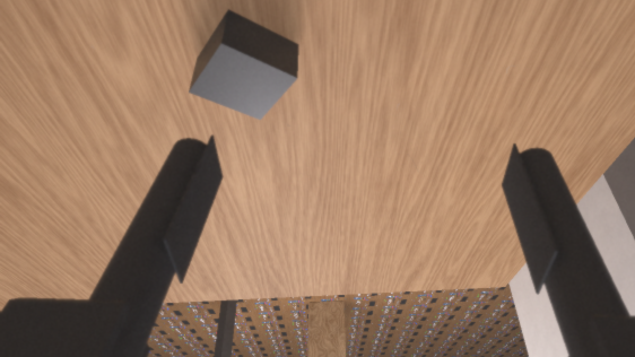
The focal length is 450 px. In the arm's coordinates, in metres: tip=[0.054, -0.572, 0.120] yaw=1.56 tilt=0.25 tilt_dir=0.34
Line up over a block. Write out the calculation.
Block: pixel (245, 67)
Spot straight below the gripper: (350, 7)
Error right in the image: about -0.038 m
Error up in the image: about -0.010 m
Image right, in the arm's axes = (cos(yaw), sin(yaw)) = (cos(1.56), sin(1.56)) = (0.011, 1.000)
Image up, in the arm's axes = (-sin(yaw), cos(yaw)) = (-1.000, 0.011)
Move = error right * image right + error up * image up = -0.038 * (0.011, 1.000) + (-0.010) * (-1.000, 0.011) = (0.010, -0.038) m
Goal = tip + move = (0.054, -0.572) + (0.010, -0.038) = (0.064, -0.610) m
Distance to move = sqrt(0.010^2 + (-0.038)^2) = 0.039 m
Lined up to begin with (within 0.02 m)? 0.039 >= 0.02, so no
